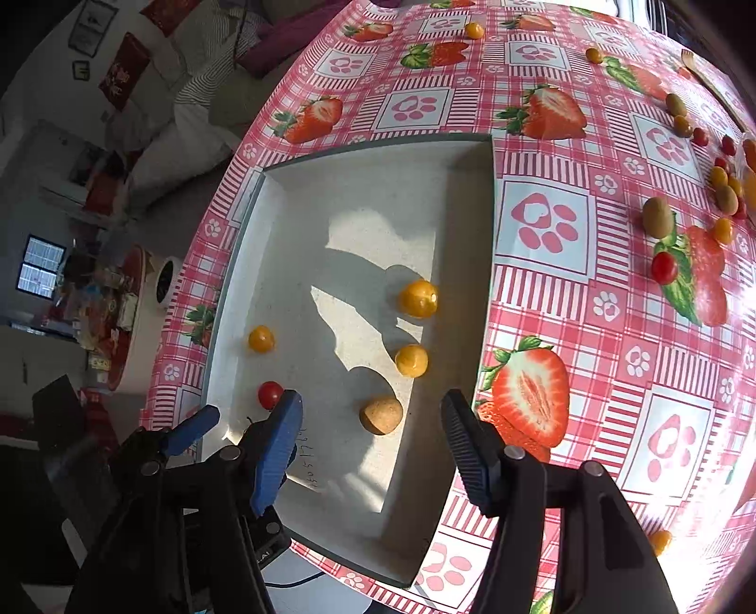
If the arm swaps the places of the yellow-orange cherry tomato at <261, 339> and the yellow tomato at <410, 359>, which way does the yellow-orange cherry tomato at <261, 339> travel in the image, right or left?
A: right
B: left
A
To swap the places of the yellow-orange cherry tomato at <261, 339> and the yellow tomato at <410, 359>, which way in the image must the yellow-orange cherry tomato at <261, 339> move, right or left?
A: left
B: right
B
